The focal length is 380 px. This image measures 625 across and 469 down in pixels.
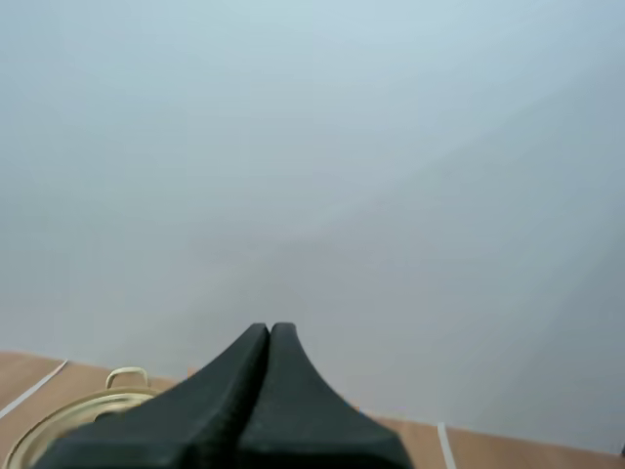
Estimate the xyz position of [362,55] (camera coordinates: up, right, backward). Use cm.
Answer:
(21.8, 5.7, -44.7)

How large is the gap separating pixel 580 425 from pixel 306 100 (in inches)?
23.66

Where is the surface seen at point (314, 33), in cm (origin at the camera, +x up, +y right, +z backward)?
(24.3, 0.0, -44.6)

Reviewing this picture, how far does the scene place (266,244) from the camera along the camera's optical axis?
533 millimetres

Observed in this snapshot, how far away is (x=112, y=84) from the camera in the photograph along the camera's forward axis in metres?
0.491

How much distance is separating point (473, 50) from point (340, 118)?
0.170 meters

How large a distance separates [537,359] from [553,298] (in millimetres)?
93

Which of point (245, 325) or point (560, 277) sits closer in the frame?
point (560, 277)

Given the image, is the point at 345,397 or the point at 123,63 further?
the point at 345,397

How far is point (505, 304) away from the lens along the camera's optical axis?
513mm

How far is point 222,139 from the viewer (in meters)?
0.498

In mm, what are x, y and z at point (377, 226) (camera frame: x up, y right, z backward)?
(16, 83, -506)

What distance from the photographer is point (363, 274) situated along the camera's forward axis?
1.728 feet

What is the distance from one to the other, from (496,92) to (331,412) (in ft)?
1.569

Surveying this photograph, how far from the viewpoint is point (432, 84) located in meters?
0.448

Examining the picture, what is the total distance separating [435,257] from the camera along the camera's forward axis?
50.7 centimetres

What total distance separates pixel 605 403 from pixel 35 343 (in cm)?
89.2

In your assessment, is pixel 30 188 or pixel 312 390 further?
pixel 30 188

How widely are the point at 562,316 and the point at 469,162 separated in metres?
0.248

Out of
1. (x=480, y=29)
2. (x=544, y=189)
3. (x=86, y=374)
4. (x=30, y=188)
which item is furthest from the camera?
(x=86, y=374)

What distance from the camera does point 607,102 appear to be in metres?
0.432

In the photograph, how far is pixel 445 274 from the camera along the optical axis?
1.679ft

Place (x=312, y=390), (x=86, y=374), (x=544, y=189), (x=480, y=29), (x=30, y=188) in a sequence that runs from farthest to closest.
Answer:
(x=86, y=374)
(x=30, y=188)
(x=544, y=189)
(x=480, y=29)
(x=312, y=390)
